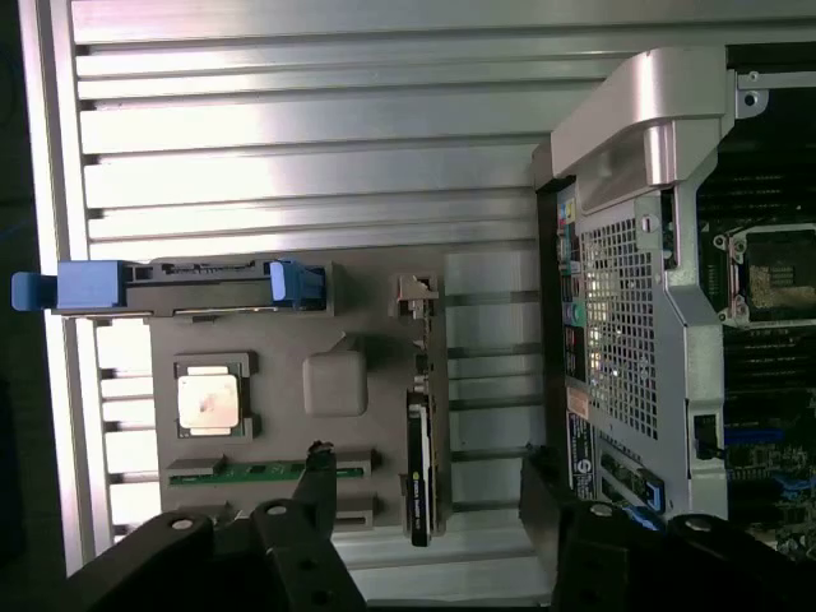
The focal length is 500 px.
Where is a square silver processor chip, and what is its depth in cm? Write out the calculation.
Pixel: (208, 398)
Edge pixels: (179, 406), (239, 403)
Size in pixels = √((239 − 179)² + (406 − 403)²) = 60 px
True size ≈ 4.2 cm
Depth = focal length × true size / size in pixels = 500 × 4.2 / 60 = 35.0 cm
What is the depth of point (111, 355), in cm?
37.5
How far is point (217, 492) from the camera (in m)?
0.372
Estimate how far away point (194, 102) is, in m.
0.371
